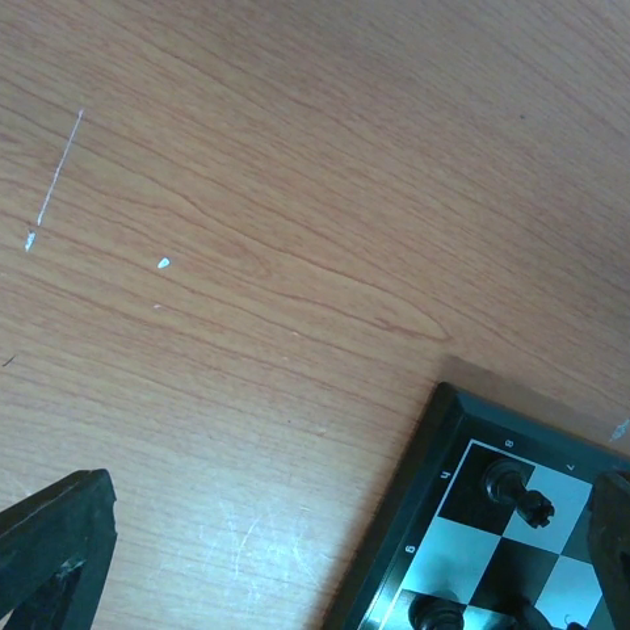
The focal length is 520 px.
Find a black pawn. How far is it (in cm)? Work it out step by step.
Location: (503, 482)
Opposite edges: (489, 466), (547, 524)
Apparent size = √((547 − 489)² + (524 − 466)²) = 82 px
Physical size ≈ 2.8 cm
Distance = focal length × physical size ÷ apparent size = 520 × 2.8 ÷ 82 = 17.8 cm
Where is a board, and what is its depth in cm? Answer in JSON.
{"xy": [441, 541], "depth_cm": 19.7}
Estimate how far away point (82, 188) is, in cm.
16.0
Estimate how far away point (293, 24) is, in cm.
16.7
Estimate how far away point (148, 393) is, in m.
0.177
